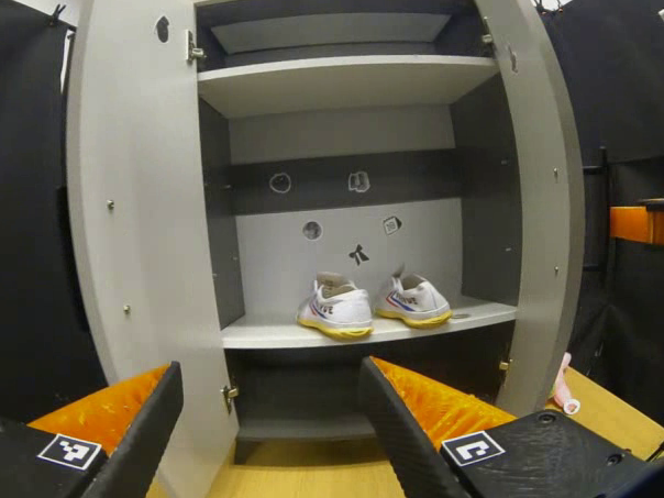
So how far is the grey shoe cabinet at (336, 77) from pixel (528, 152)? approximately 32.6 cm
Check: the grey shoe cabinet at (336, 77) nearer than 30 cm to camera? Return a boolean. false
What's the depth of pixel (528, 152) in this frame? approximately 43.6 cm
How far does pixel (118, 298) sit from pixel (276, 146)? approximately 55.2 cm
